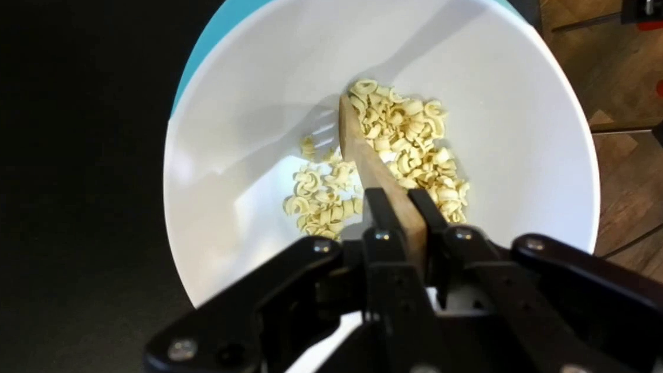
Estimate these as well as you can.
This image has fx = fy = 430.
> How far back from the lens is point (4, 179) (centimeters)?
Approximately 42.9 cm.
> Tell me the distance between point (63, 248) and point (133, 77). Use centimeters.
Approximately 19.2 cm.
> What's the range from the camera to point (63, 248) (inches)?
Approximately 17.3 in.
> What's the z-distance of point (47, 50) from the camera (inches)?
Approximately 16.4 in.
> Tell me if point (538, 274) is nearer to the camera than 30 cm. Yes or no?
Yes.
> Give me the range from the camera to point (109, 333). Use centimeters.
Approximately 45.1 cm.
